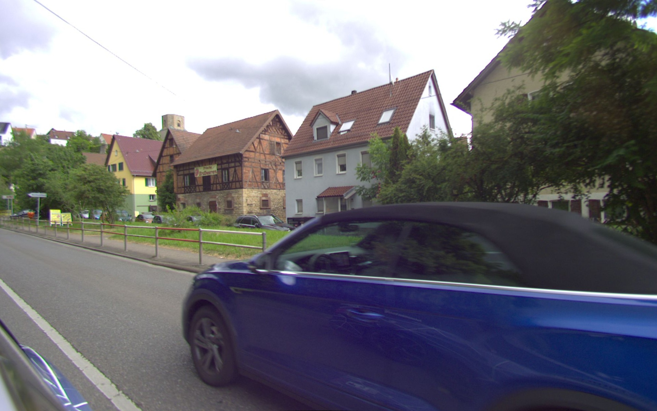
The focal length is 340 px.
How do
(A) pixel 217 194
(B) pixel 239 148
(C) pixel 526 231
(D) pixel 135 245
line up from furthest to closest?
1. (A) pixel 217 194
2. (B) pixel 239 148
3. (D) pixel 135 245
4. (C) pixel 526 231

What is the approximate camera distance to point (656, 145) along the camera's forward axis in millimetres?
4553

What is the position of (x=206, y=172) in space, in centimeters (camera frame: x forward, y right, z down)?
(3558, -1222, -324)

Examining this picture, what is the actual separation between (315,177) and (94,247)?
14.8 metres

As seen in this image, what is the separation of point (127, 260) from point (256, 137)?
78.8ft

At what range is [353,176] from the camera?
22.9 m

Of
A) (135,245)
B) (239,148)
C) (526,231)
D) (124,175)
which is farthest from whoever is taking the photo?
(124,175)

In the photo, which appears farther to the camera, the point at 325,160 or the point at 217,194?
the point at 217,194

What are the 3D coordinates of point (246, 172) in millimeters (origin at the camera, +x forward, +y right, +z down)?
(32523, -7361, -2909)

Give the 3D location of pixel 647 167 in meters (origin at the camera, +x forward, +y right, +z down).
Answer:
(4.77, 4.52, -0.49)

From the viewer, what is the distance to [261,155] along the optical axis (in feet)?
112

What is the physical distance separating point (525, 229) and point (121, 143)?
68.8 metres

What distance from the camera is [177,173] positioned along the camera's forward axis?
129 feet

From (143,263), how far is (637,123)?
37.4ft

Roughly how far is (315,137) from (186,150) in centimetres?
2128

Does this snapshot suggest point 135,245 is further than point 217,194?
No

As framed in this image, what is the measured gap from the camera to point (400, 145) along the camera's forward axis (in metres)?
18.0

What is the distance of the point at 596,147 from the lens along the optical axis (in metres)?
5.11

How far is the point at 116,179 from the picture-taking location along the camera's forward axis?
2364cm

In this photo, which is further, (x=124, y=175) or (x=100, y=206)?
(x=124, y=175)

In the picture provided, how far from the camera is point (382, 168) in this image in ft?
66.5

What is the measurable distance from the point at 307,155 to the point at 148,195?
143 ft

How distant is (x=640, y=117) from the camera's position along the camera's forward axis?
4.61 metres
